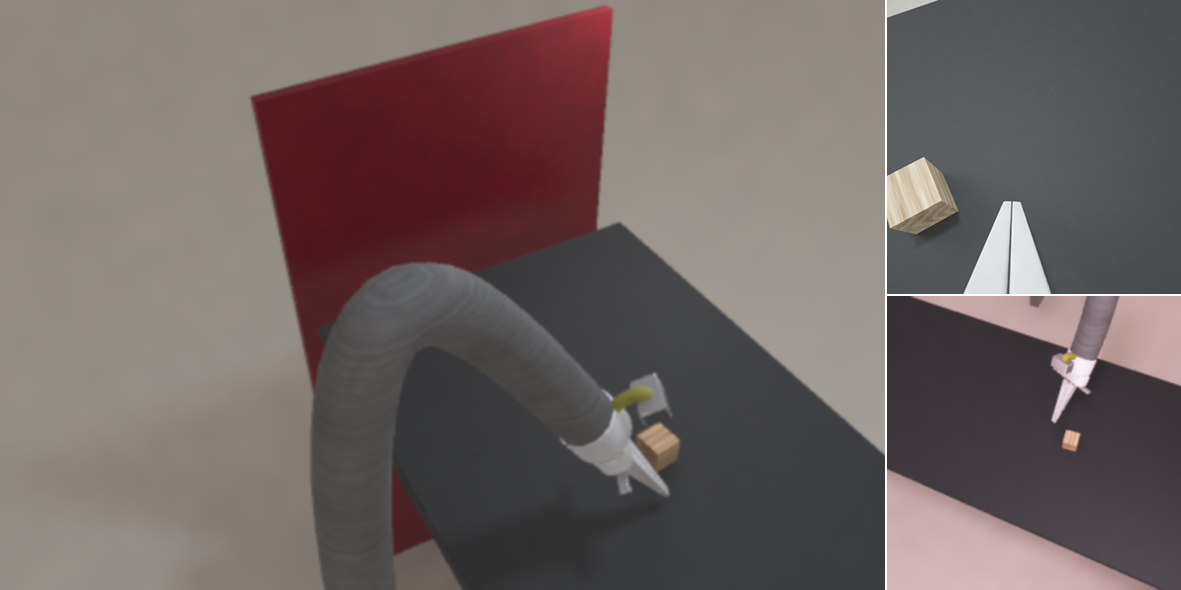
How far off is the block @ (916, 197) from whoever took this picture (cm)?
16.0 centimetres.
I'd like to know which is nearer the camera: point (1077, 131) or point (1103, 223).
Point (1103, 223).
Measure how much further back point (1017, 33) is relative to point (972, 188). (Unit: cm)
7.1 centimetres.
